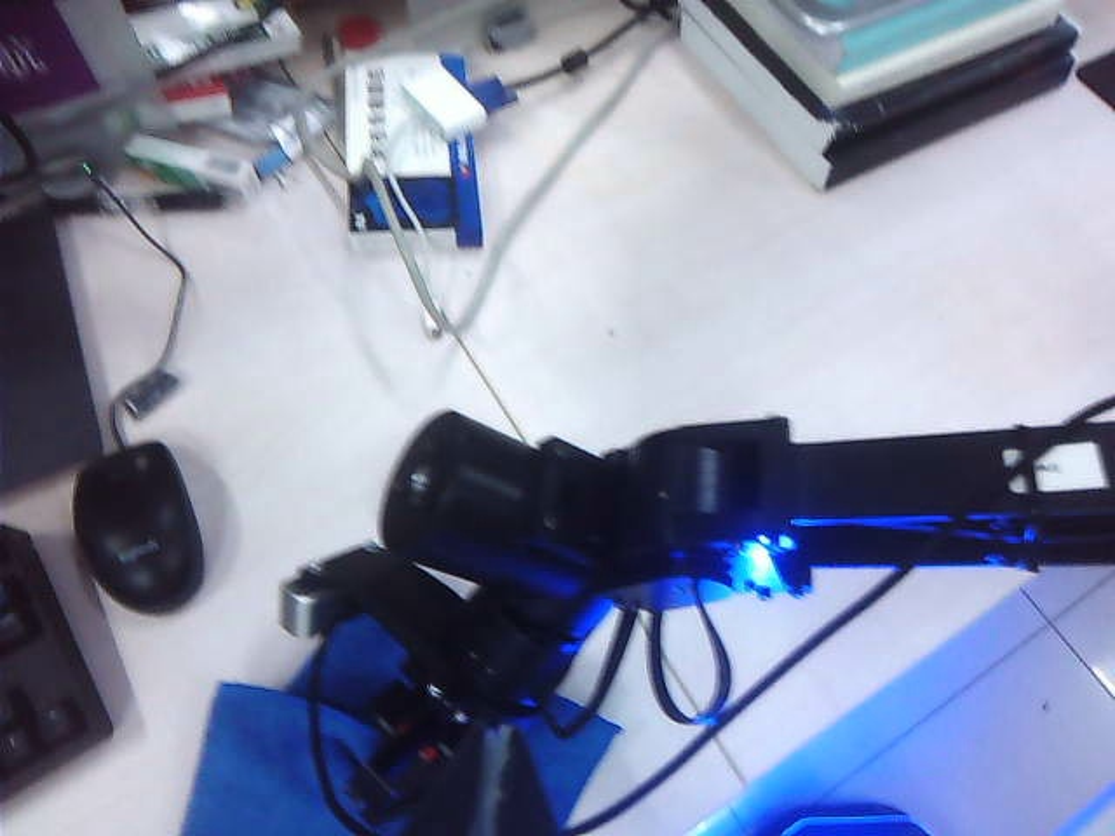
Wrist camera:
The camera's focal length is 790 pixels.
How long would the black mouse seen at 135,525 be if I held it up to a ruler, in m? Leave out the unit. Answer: 0.104
